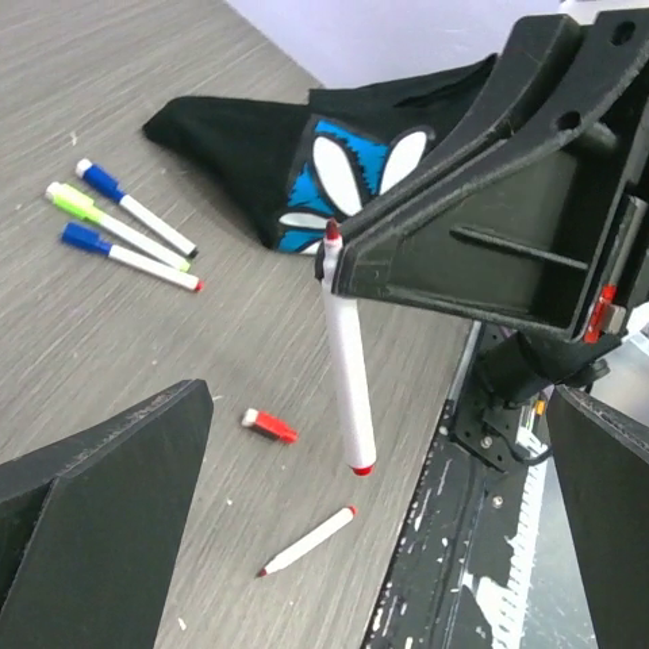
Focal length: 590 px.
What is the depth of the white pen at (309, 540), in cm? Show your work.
True span ≈ 8.5 cm
Edge pixels: (260, 576), (355, 509)
Span in pixels = √((355 - 260)² + (576 - 509)²) = 116 px
Depth = focal length · true span / span in pixels = 590 · 8.5 / 116 = 43.2 cm
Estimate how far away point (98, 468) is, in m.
0.09
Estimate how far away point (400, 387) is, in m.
0.54
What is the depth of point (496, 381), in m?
0.58
